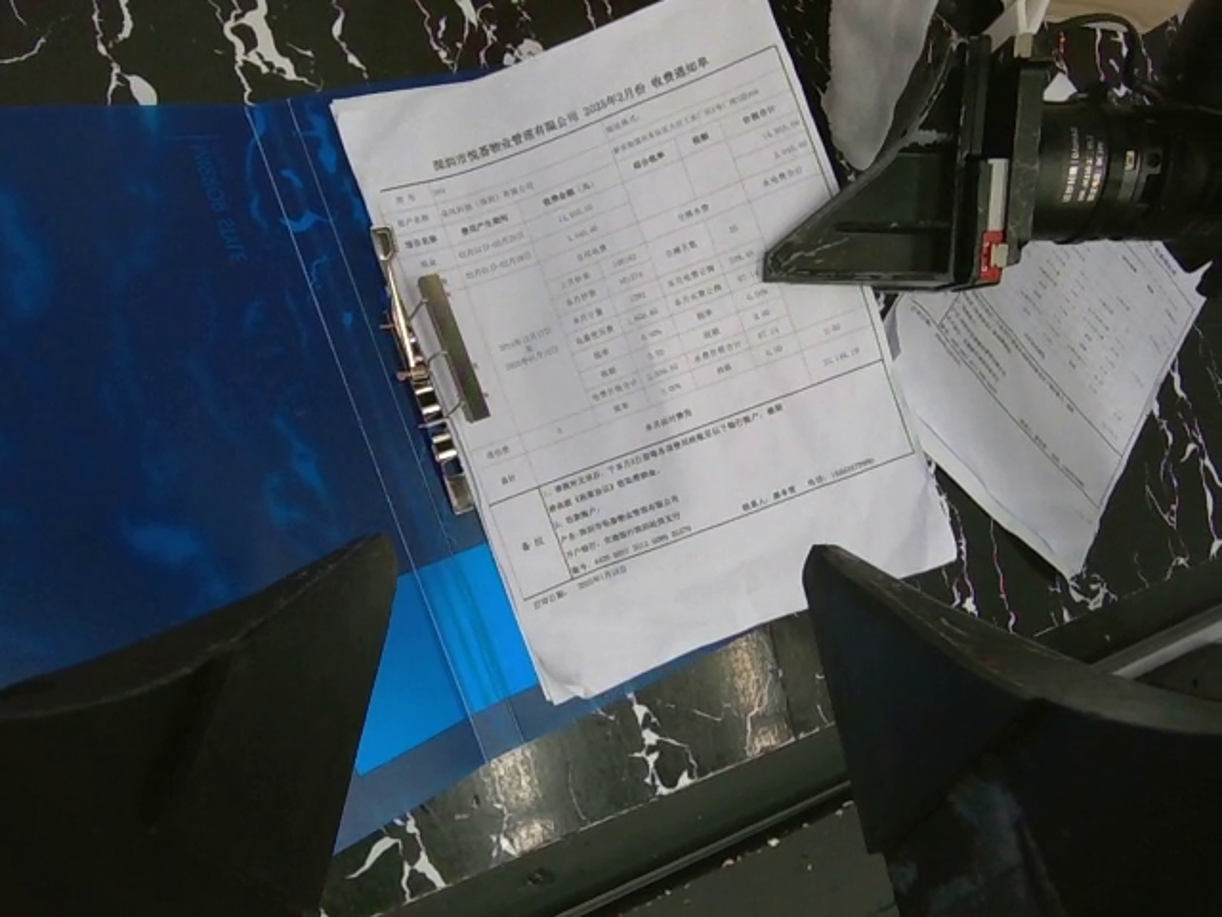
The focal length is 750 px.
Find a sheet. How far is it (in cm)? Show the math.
Location: (697, 421)
Opposite edges: (549, 52), (759, 624)
Size in the image = sqrt((759 - 549)^2 + (624 - 52)^2) = 609 px
Real size: about 32.1 cm
Depth = focal length * real size / size in the image = 750 * 32.1 / 609 = 39.5 cm
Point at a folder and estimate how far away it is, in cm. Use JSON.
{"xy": [214, 421], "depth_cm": 31.2}
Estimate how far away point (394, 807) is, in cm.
31.1
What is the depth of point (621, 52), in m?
0.405
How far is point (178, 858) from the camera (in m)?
0.074
